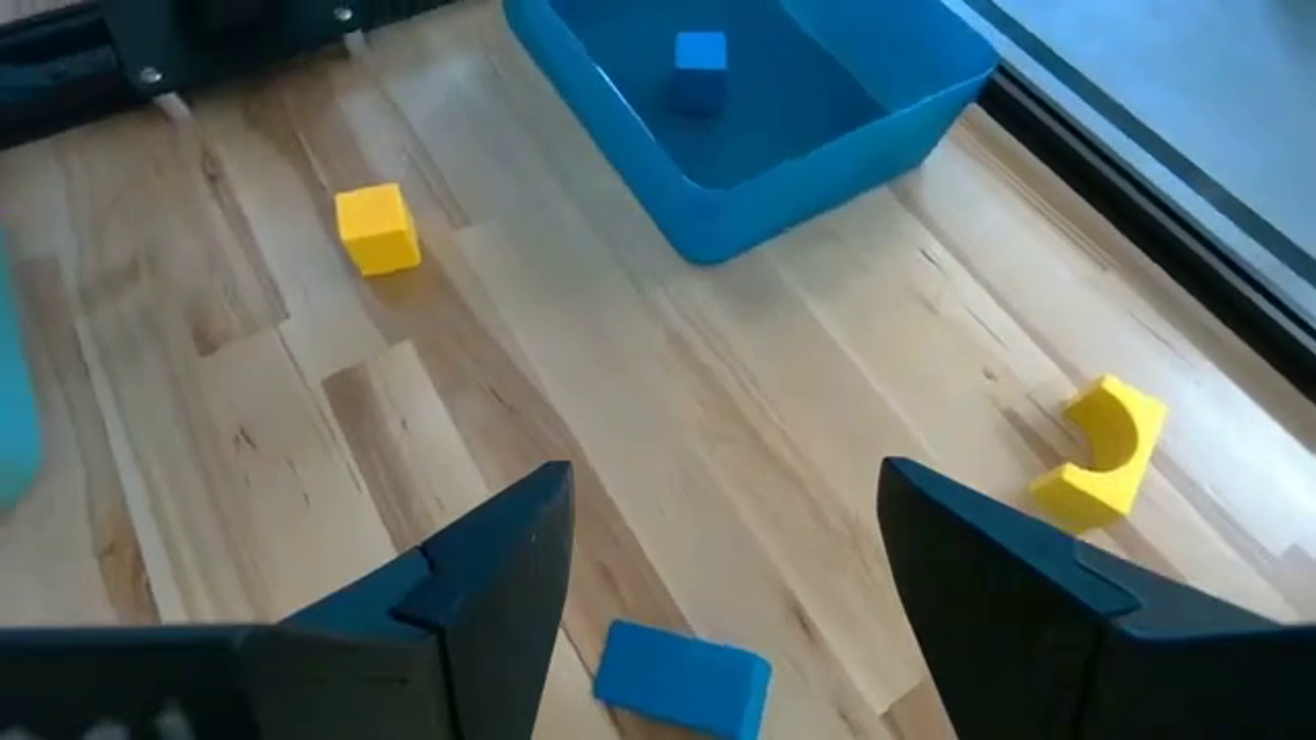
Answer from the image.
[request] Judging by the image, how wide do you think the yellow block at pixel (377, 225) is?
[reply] approximately 33mm
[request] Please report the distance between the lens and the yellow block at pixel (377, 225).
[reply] approximately 314mm
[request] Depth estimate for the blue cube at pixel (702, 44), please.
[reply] approximately 375mm
